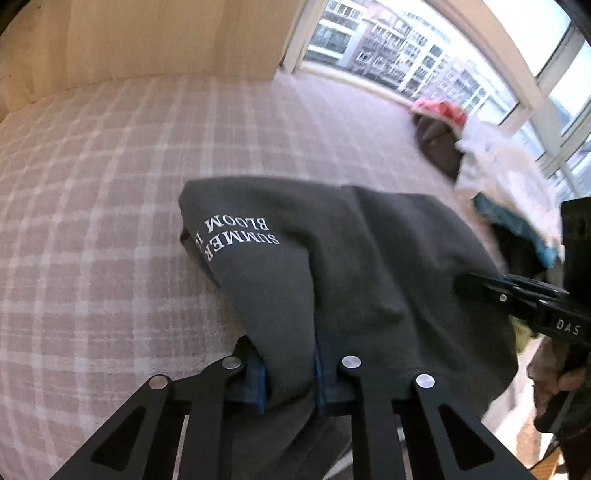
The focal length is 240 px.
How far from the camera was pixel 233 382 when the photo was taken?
6.6 centimetres

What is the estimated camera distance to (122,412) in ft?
0.136

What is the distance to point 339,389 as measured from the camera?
2.54 inches

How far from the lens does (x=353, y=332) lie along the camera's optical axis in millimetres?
112

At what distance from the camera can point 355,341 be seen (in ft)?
0.358

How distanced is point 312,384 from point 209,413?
0.043 meters

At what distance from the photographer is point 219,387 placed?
0.197ft

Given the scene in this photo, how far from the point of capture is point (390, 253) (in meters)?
0.145

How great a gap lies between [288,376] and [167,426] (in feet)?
0.149

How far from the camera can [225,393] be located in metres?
0.060

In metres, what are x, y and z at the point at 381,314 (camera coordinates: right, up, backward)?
(0.046, -0.040, -0.120)

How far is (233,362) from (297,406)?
3.3 cm

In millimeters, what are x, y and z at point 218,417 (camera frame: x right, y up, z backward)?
(-20, -46, -48)

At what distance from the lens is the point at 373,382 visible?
0.062 meters

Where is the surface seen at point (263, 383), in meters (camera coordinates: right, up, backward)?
(-0.010, -0.046, -0.068)

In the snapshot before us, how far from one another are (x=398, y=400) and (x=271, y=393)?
44 millimetres

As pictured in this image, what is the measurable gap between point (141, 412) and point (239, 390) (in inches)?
1.28

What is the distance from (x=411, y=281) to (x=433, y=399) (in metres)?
0.098
